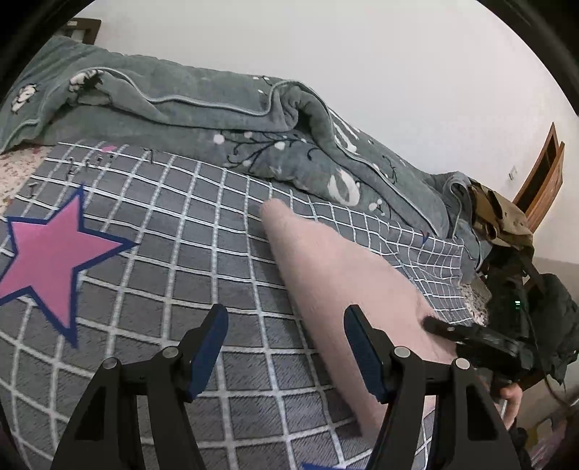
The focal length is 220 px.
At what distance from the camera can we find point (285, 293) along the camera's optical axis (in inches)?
9.38

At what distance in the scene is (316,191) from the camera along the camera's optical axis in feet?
1.387

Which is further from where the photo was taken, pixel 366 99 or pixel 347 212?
pixel 366 99

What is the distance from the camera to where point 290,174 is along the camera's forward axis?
39.3 cm

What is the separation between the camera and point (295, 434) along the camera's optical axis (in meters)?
0.125

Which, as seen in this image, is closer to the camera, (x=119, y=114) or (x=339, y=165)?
(x=119, y=114)

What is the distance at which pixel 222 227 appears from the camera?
0.875 ft

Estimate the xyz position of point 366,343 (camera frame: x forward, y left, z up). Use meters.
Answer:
(0.086, -0.034, -0.039)

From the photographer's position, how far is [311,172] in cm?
39.9

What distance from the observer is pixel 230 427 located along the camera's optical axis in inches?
4.46

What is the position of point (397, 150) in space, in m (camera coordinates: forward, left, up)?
(0.756, -0.454, 0.411)

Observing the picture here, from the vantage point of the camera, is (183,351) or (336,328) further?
(336,328)

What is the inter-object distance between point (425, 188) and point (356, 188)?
31.2 cm

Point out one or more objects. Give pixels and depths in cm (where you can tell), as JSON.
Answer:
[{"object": "pink knit garment", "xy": [336, 278]}, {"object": "grey checked bedspread", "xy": [163, 253], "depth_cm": 19.6}, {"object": "pink star", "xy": [50, 253]}, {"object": "crumpled grey-green quilt", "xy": [216, 119], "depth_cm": 31.6}, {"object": "tan bag", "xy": [499, 216]}]

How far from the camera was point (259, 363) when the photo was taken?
0.532ft

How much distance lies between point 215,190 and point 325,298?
21.0cm

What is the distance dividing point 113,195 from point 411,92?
98.2 cm

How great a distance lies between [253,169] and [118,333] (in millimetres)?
337
